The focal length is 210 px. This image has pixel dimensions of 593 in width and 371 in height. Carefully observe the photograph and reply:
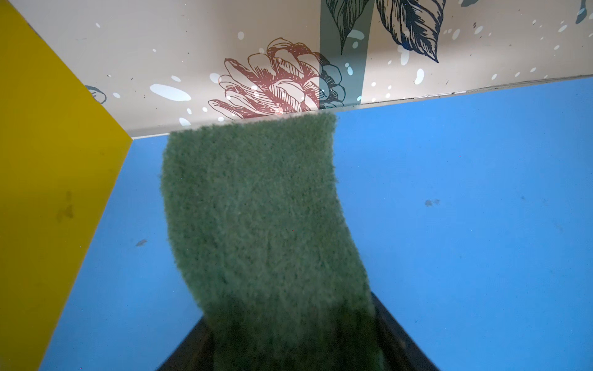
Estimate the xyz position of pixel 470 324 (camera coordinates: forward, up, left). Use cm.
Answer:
(10.2, -6.2, -8.3)

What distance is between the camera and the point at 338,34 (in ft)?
1.13

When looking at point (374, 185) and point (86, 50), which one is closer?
point (374, 185)

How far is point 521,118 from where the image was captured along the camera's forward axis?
0.17 m

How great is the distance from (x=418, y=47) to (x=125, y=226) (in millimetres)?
481

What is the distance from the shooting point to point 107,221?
0.14m

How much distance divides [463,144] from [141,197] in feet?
0.79

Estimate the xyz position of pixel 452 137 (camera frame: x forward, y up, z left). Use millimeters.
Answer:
(163, 35, -121)

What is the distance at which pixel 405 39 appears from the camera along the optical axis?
0.36m

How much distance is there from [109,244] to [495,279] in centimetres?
22.3

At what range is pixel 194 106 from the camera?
0.41 meters

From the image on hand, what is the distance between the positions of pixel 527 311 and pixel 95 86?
575 millimetres

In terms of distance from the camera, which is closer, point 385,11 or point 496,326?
point 496,326

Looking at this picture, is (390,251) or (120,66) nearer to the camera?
(390,251)

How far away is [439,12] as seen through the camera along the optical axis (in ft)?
1.10

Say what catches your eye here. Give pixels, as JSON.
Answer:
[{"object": "dark-green wavy sponge", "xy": [257, 209]}]

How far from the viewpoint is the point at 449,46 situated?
1.237 ft

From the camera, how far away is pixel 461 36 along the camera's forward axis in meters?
0.37
